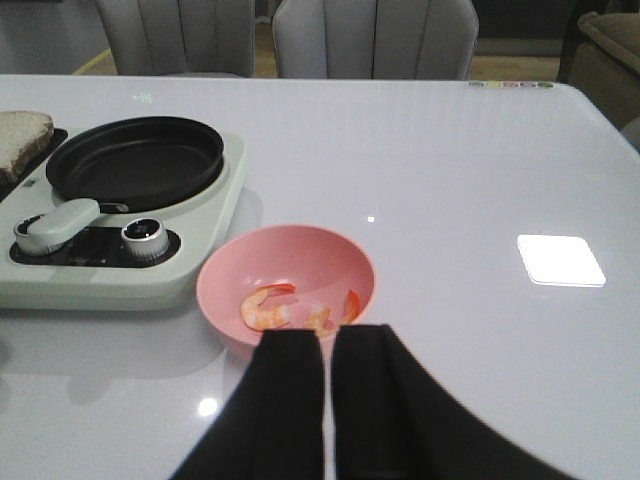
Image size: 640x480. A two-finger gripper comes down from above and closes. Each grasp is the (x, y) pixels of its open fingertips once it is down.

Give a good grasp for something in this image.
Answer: [[135, 275], [159, 217]]

